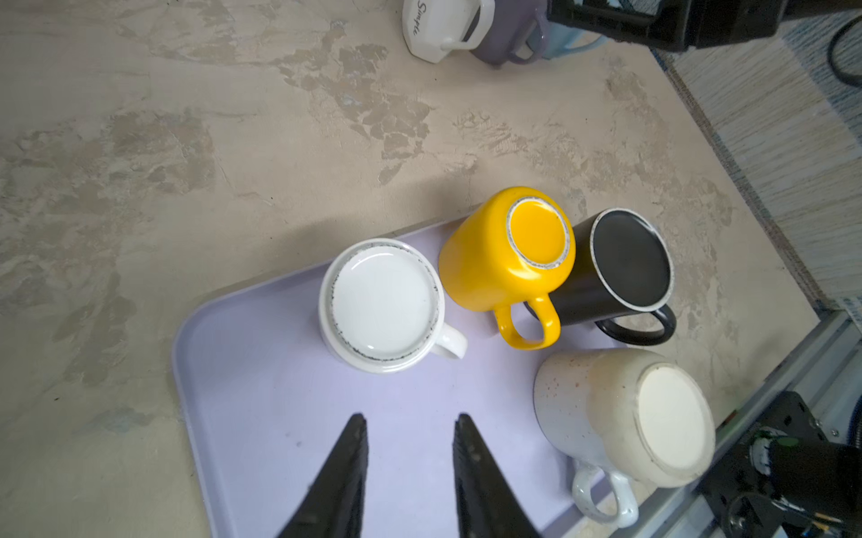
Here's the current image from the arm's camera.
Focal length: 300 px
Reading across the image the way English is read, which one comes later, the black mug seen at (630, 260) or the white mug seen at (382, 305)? The black mug
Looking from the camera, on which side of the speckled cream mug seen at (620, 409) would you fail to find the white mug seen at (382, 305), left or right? Right
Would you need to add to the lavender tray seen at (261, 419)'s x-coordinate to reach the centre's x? Yes
